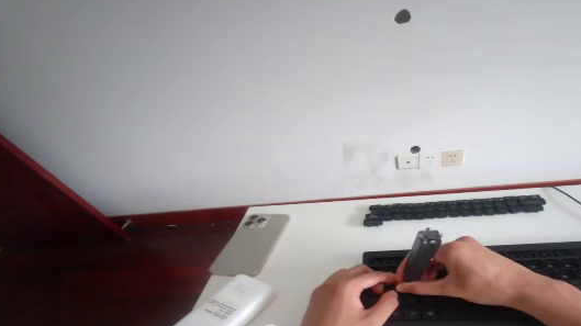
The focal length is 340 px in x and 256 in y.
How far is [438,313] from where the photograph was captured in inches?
12.06

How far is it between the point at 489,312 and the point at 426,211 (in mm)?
229

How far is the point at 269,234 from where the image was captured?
551 millimetres

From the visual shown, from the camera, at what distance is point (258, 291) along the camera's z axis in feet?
1.329

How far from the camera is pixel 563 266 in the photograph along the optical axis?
318 millimetres

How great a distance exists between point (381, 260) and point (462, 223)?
0.145 metres

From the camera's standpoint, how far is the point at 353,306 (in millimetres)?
307

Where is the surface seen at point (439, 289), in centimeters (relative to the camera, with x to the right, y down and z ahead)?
(14.6, 16.2, 29.5)

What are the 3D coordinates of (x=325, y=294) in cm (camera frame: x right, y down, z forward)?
(3.3, 18.1, 33.2)

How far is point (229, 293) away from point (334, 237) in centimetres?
18.4

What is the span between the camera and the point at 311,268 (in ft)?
1.483

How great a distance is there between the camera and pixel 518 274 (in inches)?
10.33

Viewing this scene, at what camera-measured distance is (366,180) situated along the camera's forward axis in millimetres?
1498

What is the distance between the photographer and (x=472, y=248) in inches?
11.47

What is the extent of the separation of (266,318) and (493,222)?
0.351 m

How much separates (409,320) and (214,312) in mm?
231

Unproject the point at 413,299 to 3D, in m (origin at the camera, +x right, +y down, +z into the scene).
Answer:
(0.132, 0.194, 0.325)
